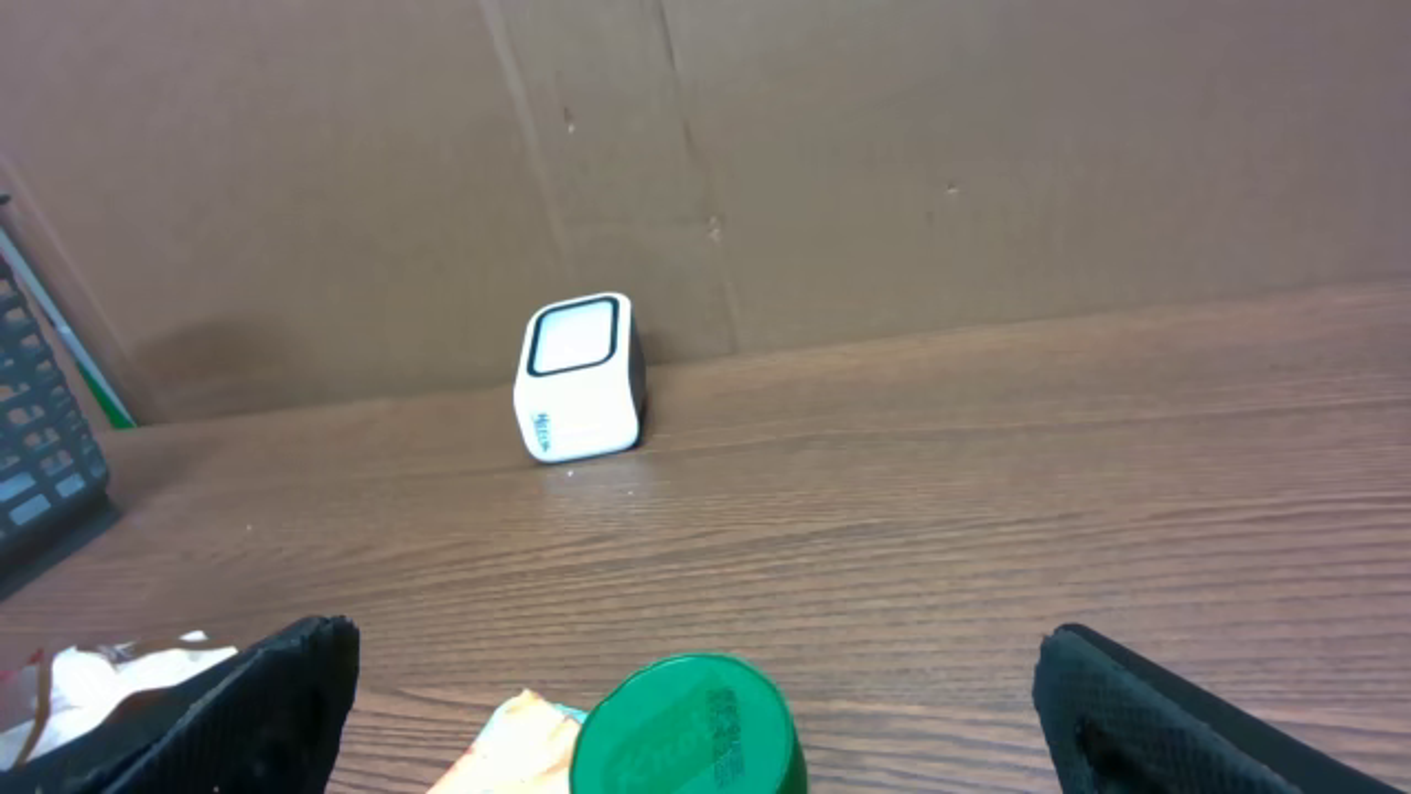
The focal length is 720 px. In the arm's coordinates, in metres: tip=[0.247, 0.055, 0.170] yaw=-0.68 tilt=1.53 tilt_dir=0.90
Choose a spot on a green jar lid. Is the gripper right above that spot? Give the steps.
Green jar lid: pixel (688, 731)
Spot straight below the gripper: below the image
Error right in the image ≈ -0.025 m
Error up in the image ≈ 0.070 m
Image right, in the arm's axes = (cos(yaw), sin(yaw)) = (cos(-0.68), sin(-0.68)) = (0.778, -0.629)
Image up, in the arm's axes = (-sin(yaw), cos(yaw)) = (0.629, 0.778)
Move = error right · image right + error up · image up = -0.025 · (0.778, -0.629) + 0.070 · (0.629, 0.778) = (0.025, 0.070) m
New position = tip + move = (0.247, 0.055) + (0.025, 0.070) = (0.272, 0.125) m
Distance to move = √(0.025² + 0.070²) = 0.074 m
Lined up (within 0.02 m)? 0.074 ≥ 0.02, so no
